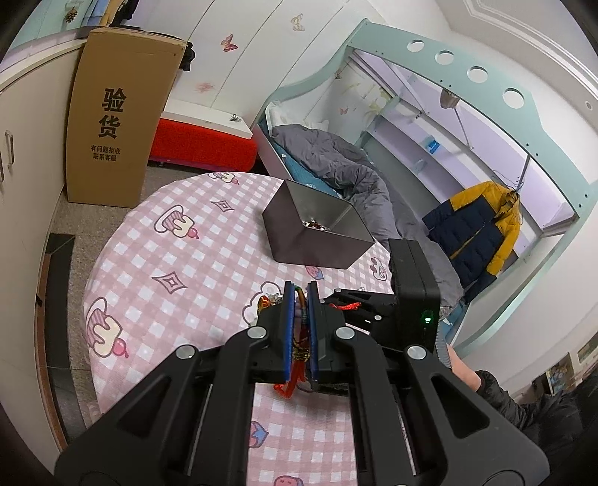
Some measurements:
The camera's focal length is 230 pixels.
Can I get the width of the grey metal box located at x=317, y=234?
Around 16.2 centimeters.
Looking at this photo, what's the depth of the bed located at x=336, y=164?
Around 140.0 centimeters.
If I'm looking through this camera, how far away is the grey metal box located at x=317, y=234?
Around 27.3 centimeters.
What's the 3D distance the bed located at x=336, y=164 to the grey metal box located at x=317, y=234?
Around 122.0 centimeters.
